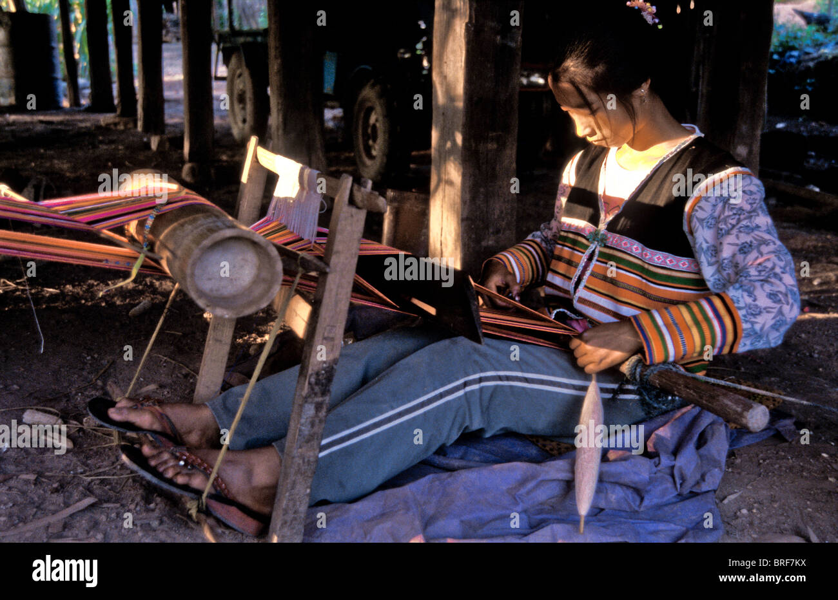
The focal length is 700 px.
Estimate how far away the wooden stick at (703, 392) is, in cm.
162.2
